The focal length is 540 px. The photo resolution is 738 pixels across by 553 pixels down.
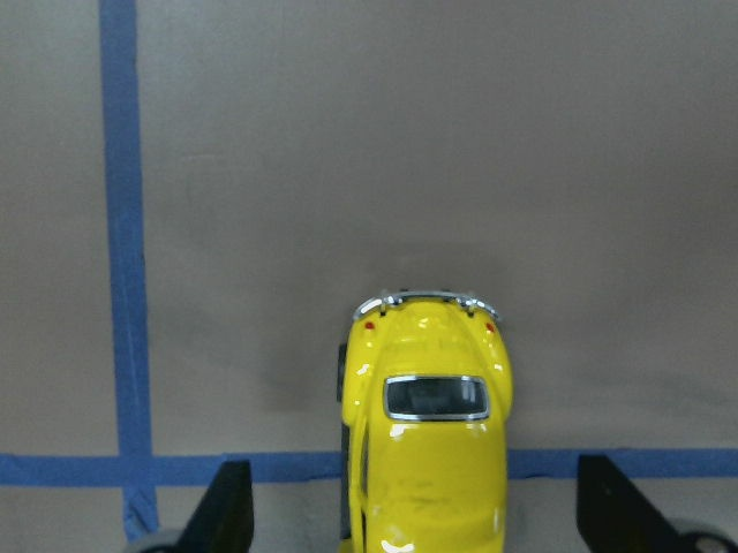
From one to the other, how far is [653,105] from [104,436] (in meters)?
0.193

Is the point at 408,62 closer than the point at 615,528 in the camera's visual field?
No

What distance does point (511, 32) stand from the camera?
0.505 ft

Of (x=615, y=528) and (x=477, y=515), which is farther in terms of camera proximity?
(x=477, y=515)

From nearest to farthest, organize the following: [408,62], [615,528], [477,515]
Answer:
[615,528] → [477,515] → [408,62]

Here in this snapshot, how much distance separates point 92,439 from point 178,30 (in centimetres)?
12.4

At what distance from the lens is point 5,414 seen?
0.161 m

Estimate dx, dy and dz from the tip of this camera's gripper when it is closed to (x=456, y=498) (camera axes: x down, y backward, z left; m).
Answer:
(-0.003, 0.028, -0.009)

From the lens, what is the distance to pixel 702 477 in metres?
0.174

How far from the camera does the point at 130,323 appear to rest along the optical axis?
160 millimetres

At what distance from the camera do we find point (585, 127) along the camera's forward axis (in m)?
0.158

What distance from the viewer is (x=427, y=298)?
152 millimetres

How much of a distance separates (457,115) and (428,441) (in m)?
0.092

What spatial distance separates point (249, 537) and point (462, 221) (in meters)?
0.101

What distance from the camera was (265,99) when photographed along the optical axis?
15.3 cm

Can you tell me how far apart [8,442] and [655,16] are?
23.1 cm

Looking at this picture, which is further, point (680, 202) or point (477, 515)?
point (680, 202)

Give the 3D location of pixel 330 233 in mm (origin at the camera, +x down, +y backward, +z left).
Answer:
(-13, -159, 12)

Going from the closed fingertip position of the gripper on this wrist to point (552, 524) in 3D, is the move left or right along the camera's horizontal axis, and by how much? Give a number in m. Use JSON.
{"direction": "right", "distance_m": 0.030}

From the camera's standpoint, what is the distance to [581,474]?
13.7 centimetres

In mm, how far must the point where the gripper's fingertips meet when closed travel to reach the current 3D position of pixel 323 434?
29

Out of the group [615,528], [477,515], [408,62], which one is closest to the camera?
[615,528]

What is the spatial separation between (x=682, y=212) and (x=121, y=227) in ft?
0.549

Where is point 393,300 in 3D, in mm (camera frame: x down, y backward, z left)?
(7, -150, -6)

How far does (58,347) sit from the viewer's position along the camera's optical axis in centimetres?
16.0

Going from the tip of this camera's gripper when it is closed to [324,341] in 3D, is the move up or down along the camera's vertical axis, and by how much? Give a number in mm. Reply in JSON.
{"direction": "up", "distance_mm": 38}

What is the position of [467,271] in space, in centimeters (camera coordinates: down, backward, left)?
(-0.2, -16.3, -2.9)
